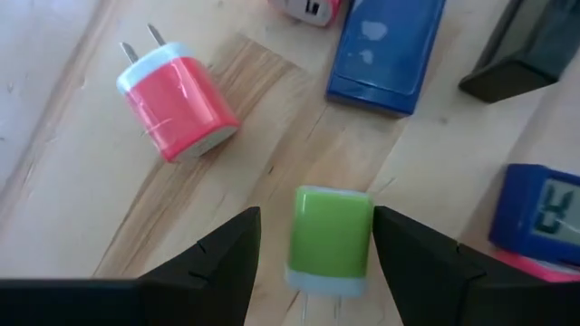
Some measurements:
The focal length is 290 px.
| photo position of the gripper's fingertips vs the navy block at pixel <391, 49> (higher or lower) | Lower |
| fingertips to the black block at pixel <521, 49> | 3.4 inches |
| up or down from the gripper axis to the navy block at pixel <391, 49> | Up |
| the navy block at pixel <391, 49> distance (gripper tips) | 2.6 inches |
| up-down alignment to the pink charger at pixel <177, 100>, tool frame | Up 1.7 inches |
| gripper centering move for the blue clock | Right 3.3 inches, then up 0.1 inches |
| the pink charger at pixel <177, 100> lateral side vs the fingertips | Left |
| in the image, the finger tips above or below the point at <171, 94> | Below |
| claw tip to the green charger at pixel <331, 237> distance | 0.6 inches |
